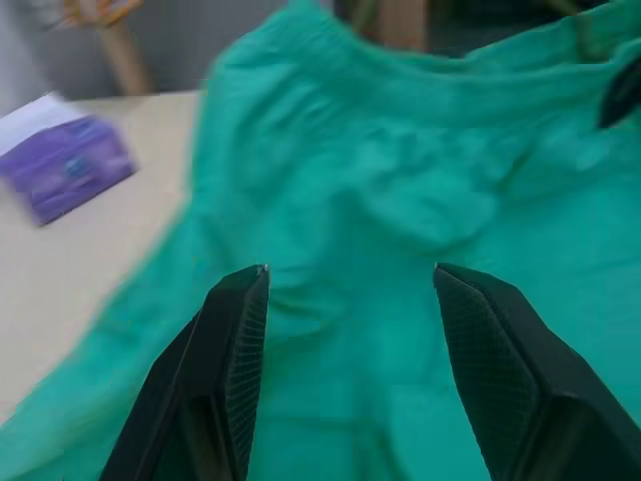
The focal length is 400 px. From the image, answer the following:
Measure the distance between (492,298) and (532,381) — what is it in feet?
0.06

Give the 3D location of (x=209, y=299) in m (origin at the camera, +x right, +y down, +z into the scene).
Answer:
(-0.022, 0.011, 0.077)

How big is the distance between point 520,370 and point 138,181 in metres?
0.45

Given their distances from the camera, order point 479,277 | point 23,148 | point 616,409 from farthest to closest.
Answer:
point 23,148
point 479,277
point 616,409

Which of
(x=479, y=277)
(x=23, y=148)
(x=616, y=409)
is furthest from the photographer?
(x=23, y=148)

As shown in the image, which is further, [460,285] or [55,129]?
[55,129]

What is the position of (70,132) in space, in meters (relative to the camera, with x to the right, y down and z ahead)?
(-0.257, -0.114, 0.399)

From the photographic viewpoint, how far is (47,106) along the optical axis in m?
0.44

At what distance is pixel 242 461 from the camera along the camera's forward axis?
71 millimetres

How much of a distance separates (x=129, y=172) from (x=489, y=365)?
1.470 feet

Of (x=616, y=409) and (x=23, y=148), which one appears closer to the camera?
(x=616, y=409)

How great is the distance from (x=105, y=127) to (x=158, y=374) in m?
0.42

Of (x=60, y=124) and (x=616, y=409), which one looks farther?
(x=60, y=124)

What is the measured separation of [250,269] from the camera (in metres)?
0.09

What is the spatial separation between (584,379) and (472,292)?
0.98 inches

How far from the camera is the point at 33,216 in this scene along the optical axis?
1.279 ft

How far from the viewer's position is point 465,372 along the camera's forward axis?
0.08 meters

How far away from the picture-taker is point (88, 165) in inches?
15.80

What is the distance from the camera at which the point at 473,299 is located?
0.261ft

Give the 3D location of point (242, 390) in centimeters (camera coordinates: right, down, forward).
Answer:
(-1.4, 2.7, 7.1)

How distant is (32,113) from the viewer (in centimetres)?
43.2

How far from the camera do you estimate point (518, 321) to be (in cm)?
6.9
